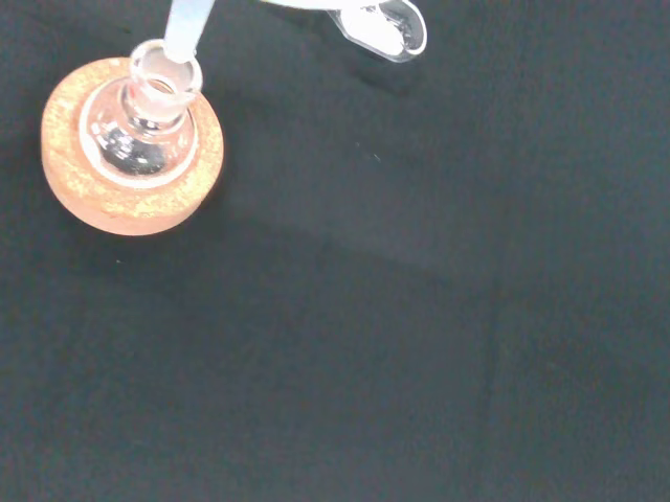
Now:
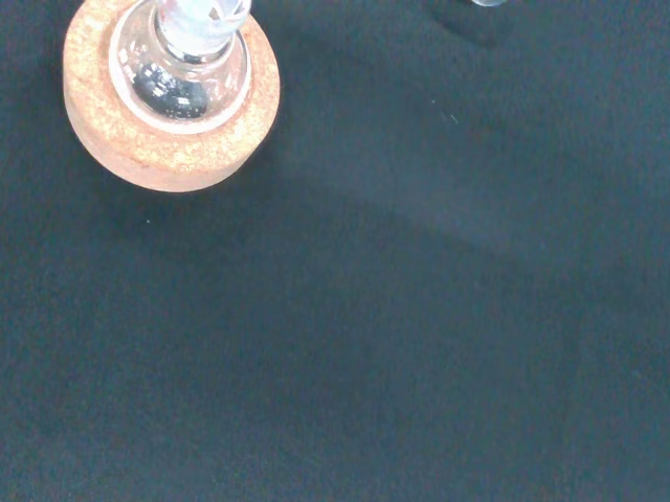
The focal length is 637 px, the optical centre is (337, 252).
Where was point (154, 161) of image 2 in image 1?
[120, 212]
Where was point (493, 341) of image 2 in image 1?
[422, 344]
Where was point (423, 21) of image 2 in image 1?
[345, 78]
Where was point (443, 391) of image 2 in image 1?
[380, 389]
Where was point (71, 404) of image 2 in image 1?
[61, 417]
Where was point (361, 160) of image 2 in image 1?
[298, 198]
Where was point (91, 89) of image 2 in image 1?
[65, 157]
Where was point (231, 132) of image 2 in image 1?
[184, 184]
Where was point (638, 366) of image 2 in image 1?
[551, 358]
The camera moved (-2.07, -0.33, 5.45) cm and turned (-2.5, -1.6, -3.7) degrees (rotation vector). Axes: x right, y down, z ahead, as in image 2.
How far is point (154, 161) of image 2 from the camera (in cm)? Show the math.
In image 1: (120, 212)
Lens distortion: small
Without the rotation = (120, 212) rotated by (2.5, 1.6, 3.7) degrees = (143, 171)
Shift in x = 143 − 154 = -11 px
Pixels from centre = 143 − 337 = -194 px
Depth = (focal length × move right − pixels from centre × move ahead) ÷ shift = (637 × (-2.07) − (-194) × 5.45) ÷ (-11) = (-1318.59 − (-1057.3)) ÷ (-11) = -261.29 ÷ (-11) = 23.8 cm
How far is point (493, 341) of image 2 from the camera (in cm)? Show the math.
In image 1: (422, 344)
Lens distortion: small
Without the rotation = (422, 344) rotated by (2.5, 1.6, 3.7) degrees = (434, 322)
Shift in x = 434 − 493 = -59 px
Pixels from centre = 434 − 337 = 97 px
Depth = (focal length × move right − pixels from centre × move ahead) ÷ shift = (637 × (-2.07) − 97 × 5.45) ÷ (-59) = (-1318.59 − 528.65) ÷ (-59) = -1847.24 ÷ (-59) = 31.3 cm
